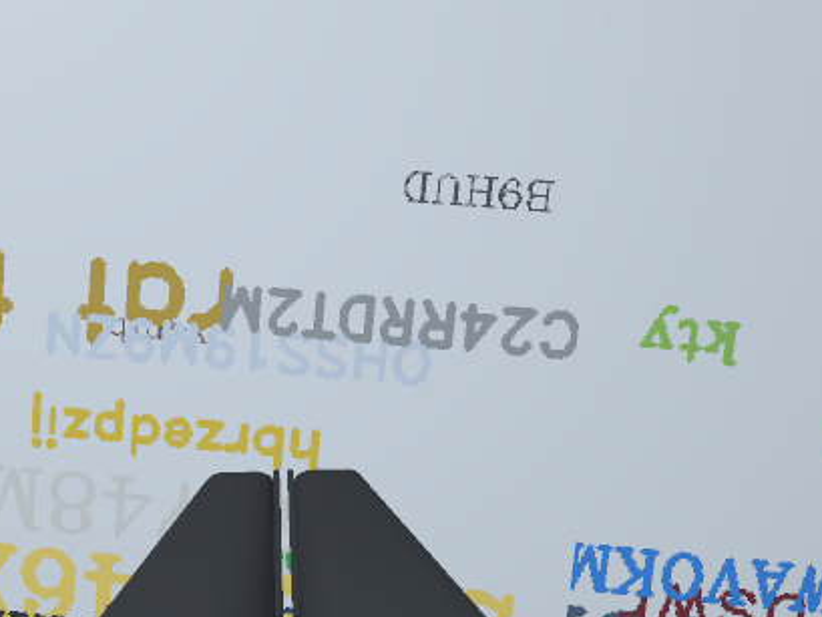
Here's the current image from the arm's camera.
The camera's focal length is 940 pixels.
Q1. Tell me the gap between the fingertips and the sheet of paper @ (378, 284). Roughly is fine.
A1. around 0.07 metres

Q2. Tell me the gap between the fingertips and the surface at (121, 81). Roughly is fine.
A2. around 0.09 metres

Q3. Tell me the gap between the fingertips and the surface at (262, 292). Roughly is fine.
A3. around 0.07 metres

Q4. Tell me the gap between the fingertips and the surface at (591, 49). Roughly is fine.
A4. around 0.10 metres

